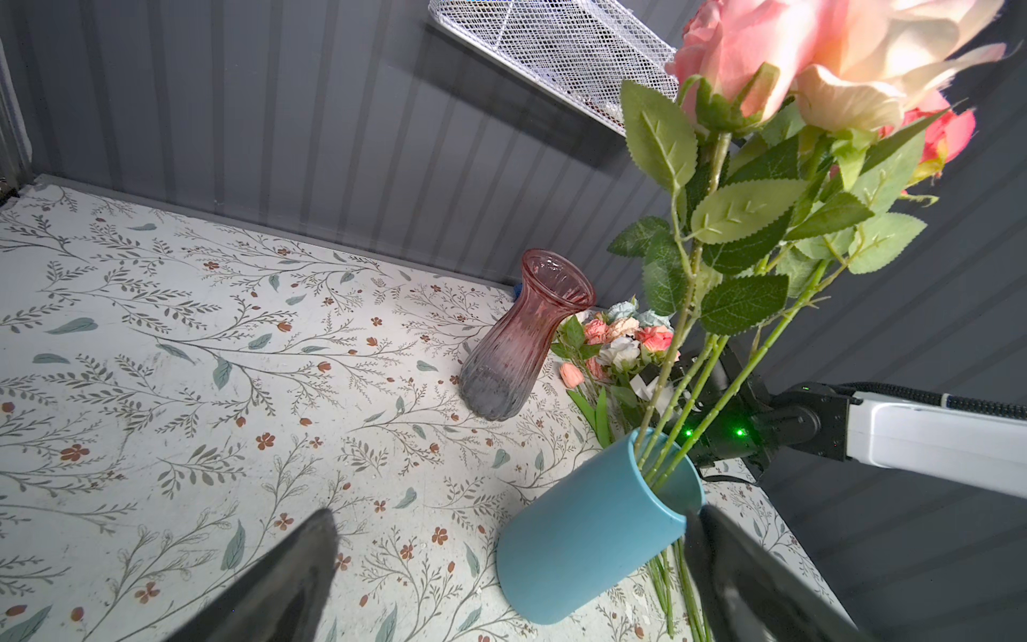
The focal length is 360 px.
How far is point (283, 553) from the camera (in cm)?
7.6
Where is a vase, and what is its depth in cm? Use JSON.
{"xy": [594, 527], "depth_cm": 28.0}
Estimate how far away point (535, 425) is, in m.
0.541
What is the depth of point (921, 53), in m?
0.147
